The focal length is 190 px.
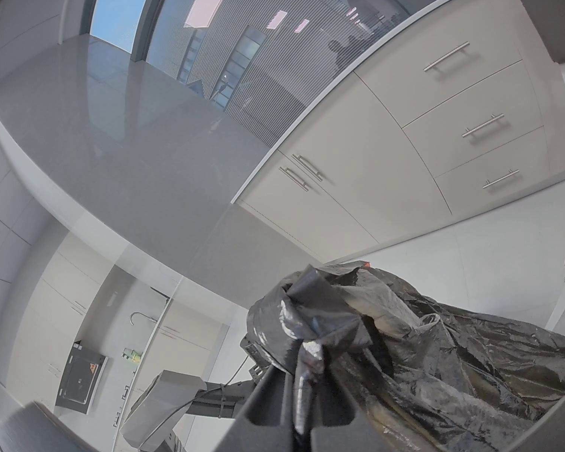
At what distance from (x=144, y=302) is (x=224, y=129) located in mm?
2282

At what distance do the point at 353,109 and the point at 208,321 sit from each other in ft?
7.83

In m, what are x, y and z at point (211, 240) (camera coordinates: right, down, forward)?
(-0.328, 0.064, 0.869)

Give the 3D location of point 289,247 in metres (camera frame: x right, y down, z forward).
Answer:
(0.039, 0.122, 1.112)

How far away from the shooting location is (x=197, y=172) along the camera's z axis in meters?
0.96

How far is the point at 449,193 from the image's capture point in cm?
56.9

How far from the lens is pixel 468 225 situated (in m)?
0.63

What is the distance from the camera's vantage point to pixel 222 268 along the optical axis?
0.84 m

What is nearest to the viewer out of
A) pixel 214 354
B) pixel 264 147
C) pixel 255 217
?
pixel 255 217

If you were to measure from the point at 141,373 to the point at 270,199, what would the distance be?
2.19 m

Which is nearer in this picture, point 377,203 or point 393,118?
point 393,118

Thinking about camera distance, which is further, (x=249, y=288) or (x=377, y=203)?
(x=249, y=288)

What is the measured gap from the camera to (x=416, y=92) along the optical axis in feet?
1.34

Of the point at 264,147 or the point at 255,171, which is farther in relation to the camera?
the point at 264,147

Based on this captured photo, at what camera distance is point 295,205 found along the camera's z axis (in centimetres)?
90.6

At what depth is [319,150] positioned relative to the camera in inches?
26.10

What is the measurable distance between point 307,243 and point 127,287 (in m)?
2.43

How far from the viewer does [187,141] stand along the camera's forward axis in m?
0.99

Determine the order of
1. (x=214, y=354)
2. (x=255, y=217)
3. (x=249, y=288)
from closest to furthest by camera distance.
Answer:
(x=249, y=288) → (x=255, y=217) → (x=214, y=354)

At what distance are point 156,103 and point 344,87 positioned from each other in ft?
3.61

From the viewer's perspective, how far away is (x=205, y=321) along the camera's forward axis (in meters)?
2.03

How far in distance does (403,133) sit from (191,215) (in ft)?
2.94

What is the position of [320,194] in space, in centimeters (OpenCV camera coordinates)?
(16.0, -13.6, 80.8)
